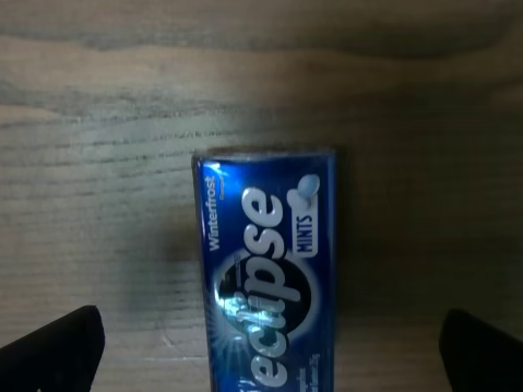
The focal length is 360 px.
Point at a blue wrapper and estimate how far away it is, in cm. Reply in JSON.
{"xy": [265, 193], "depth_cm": 9.5}
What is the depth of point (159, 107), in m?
0.113
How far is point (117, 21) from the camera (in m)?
0.107
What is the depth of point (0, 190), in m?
0.117
